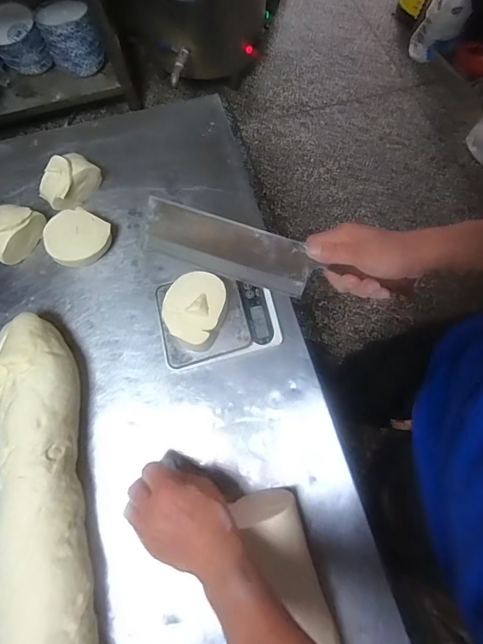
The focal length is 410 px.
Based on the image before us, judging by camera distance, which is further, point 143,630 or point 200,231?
point 143,630

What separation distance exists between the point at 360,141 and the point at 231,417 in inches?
59.84

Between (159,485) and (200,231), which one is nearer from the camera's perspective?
(200,231)

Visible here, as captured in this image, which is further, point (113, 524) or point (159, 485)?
point (113, 524)

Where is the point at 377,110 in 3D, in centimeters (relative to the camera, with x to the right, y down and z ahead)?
(66.1, -103.4, 174.0)

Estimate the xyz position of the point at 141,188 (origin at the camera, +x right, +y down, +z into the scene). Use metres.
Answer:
(-0.182, -0.253, 0.718)

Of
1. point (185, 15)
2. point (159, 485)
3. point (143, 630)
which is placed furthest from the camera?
point (185, 15)

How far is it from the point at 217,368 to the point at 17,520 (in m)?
0.283

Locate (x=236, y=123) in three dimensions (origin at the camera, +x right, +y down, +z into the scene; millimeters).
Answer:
(-23, -934, 1712)

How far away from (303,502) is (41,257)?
1.786ft

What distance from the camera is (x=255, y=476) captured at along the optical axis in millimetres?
644

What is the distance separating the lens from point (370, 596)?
2.062ft

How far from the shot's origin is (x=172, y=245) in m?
0.523

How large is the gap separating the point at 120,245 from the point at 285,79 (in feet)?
5.130

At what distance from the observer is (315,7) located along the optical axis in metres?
1.918

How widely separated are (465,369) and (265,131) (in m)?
1.540

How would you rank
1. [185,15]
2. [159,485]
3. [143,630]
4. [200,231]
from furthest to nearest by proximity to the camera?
[185,15] → [143,630] → [159,485] → [200,231]

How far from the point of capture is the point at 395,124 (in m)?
1.728

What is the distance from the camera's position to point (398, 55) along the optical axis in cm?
184.1

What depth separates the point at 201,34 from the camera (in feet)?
4.434

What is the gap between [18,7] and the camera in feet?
4.406

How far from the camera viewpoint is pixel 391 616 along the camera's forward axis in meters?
0.626

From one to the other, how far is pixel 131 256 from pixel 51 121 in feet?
4.552
